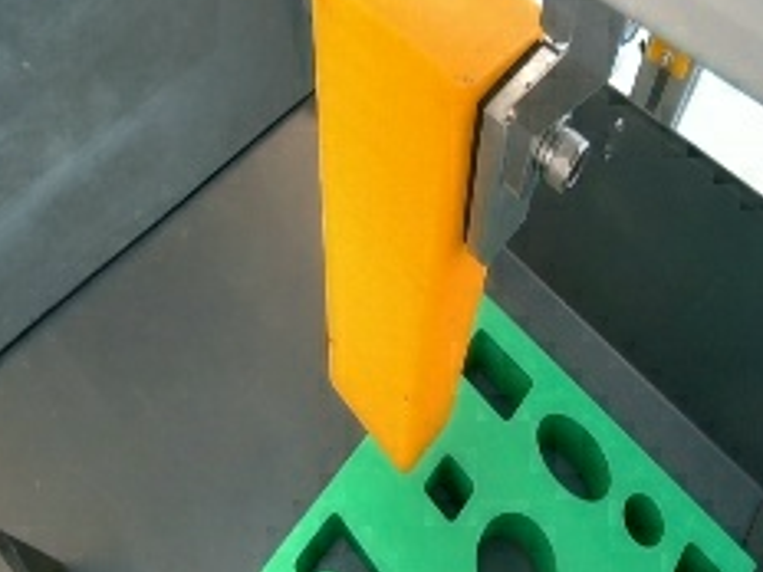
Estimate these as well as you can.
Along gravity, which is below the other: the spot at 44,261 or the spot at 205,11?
the spot at 44,261
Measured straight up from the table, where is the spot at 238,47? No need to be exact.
53 mm
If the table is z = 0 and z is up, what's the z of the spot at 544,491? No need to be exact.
49 mm
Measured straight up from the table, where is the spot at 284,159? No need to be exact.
0 mm
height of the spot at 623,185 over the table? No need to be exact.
101 mm
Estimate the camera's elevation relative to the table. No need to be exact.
409 mm
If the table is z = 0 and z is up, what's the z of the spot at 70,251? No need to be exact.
19 mm
